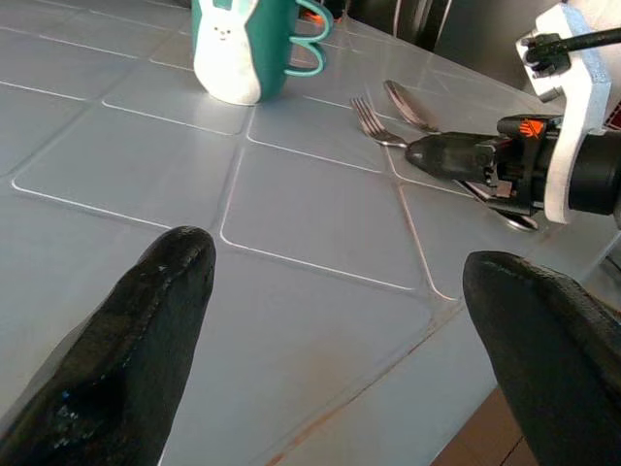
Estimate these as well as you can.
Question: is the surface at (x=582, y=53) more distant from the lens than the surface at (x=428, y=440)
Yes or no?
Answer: yes

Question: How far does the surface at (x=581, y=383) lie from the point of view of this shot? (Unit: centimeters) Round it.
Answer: I'd estimate 6 cm.

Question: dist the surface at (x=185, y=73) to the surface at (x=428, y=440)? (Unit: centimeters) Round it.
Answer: ~34 cm

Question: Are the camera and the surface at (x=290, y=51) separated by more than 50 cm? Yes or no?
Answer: no

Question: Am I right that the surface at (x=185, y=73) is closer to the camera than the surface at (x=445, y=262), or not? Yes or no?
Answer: no

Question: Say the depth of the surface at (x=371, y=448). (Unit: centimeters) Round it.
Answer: Looks like 13 cm.

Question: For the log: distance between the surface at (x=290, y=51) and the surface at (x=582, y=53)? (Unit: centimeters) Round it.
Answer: Estimated: 20 cm.

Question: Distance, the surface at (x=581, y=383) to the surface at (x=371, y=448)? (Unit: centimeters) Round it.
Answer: 9 cm or so.

